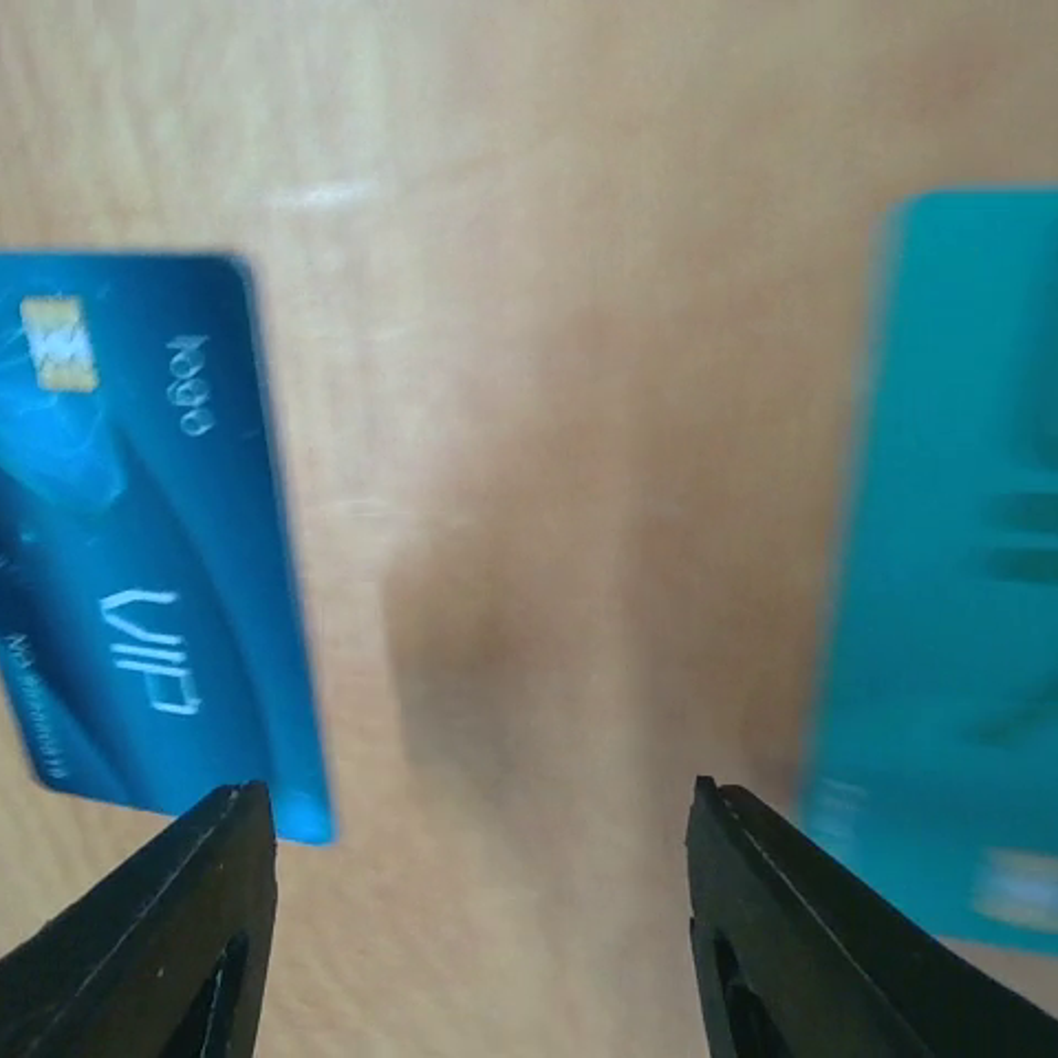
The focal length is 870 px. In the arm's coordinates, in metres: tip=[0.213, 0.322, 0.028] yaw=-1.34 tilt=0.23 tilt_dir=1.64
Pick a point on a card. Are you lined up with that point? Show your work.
Card: at (87, 391)
Where the gripper would land: (511, 733)
Error right in the image ≈ -0.054 m
Error up in the image ≈ 0.042 m
Image right, in the arm's axes = (cos(yaw), sin(yaw)) = (cos(-1.34), sin(-1.34)) = (0.229, -0.973)
Image up, in the arm's axes = (-sin(yaw), cos(yaw)) = (0.973, 0.229)
Move = error right * image right + error up * image up = -0.054 * (0.229, -0.973) + 0.042 * (0.973, 0.229) = (0.028, 0.062) m
Goal = tip + move = (0.213, 0.322) + (0.028, 0.062) = (0.241, 0.384) m
Distance to move = sqrt(0.028^2 + 0.062^2) = 0.068 m
Lined up (within 0.02 m)? 0.068 >= 0.02, so no
